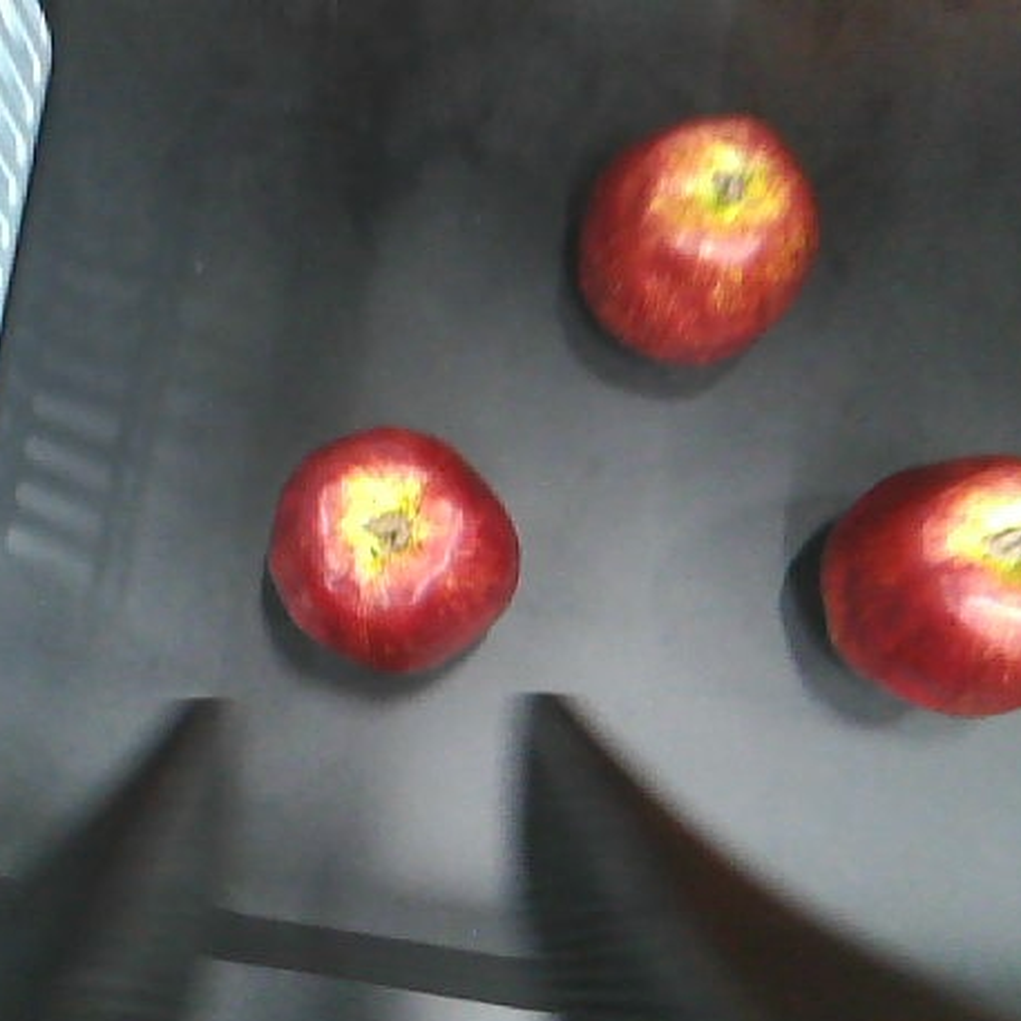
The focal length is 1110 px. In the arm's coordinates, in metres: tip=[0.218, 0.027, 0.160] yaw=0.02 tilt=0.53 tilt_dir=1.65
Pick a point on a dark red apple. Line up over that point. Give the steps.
Dark red apple: pixel (396, 557)
Going straight down, the gripper lands at: (384, 716)
Gap right in the image ~ 0.002 m
Gap up in the image ~ 0.045 m
Image right, in the arm's axes = (cos(yaw), sin(yaw)) = (cos(0.02), sin(0.02)) = (1.000, 0.020)
Image up, in the arm's axes = (-sin(yaw), cos(yaw)) = (-0.020, 1.000)
Move = gap right * image right + gap up * image up = 0.002 * (1.000, 0.020) + 0.045 * (-0.020, 1.000) = (0.001, 0.045) m
Goal = tip + move = (0.218, 0.027) + (0.001, 0.045) = (0.219, 0.072) m
Length of the move = sqrt(0.001**2 + 0.045**2) = 0.045 m
Lined up before the move (within 0.02 m)? 0.045 >= 0.02, so no
